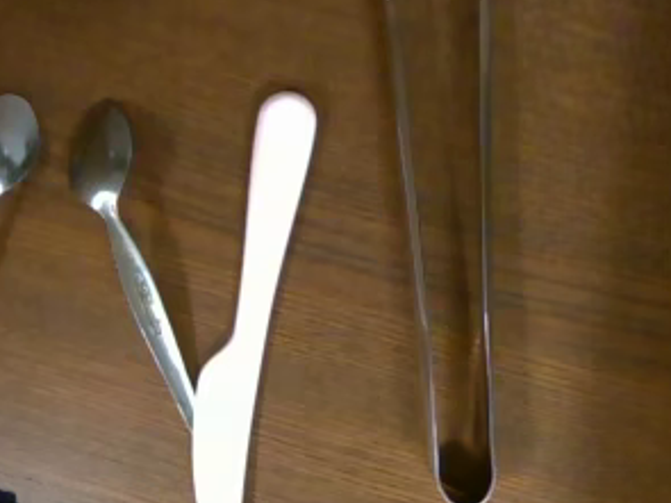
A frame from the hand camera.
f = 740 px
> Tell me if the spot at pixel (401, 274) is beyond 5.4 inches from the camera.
yep
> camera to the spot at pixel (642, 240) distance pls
10.4 inches
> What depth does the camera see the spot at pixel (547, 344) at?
10.4 inches
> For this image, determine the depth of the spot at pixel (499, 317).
10.6 inches
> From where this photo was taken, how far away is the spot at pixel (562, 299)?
10.5 inches
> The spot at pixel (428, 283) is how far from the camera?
10.7 inches
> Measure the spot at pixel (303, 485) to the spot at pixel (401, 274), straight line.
3.4 inches
